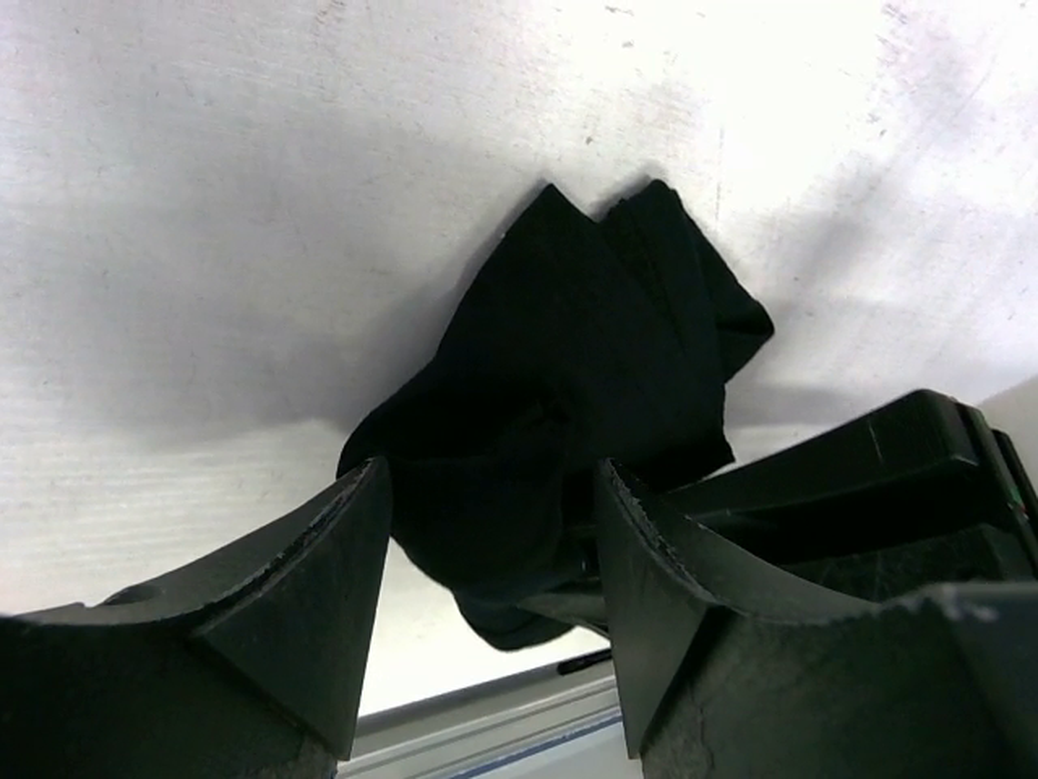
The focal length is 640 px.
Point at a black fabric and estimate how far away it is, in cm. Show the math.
Position in the image: (596, 340)
Edge pixels: (408, 554), (712, 249)
Size in pixels = √((712 - 408)² + (554 - 249)²) = 431 px
True size ≈ 11.9 cm
Depth = focal length × true size / size in pixels = 640 × 11.9 / 431 = 17.7 cm
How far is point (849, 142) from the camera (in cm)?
18.8
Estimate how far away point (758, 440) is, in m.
0.277
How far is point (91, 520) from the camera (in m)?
0.149
